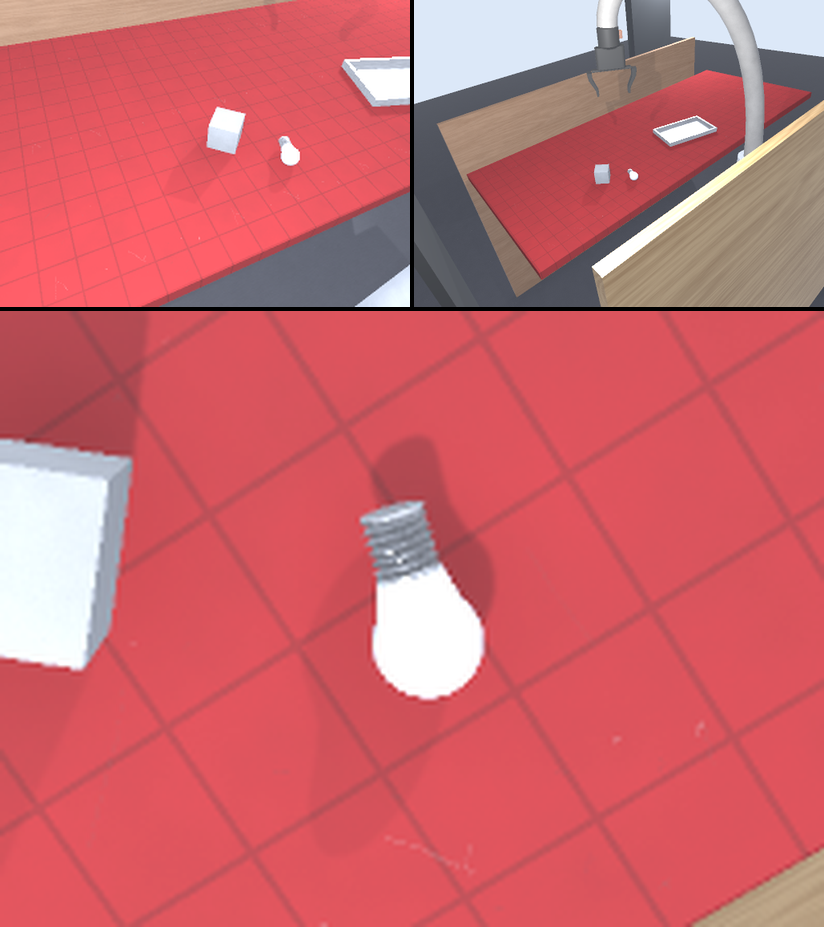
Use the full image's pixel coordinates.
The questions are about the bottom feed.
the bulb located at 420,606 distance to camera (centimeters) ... 41.1
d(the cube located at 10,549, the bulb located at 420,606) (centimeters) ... 10.0
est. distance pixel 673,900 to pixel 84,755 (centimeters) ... 16.2
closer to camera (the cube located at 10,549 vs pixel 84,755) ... cube located at 10,549
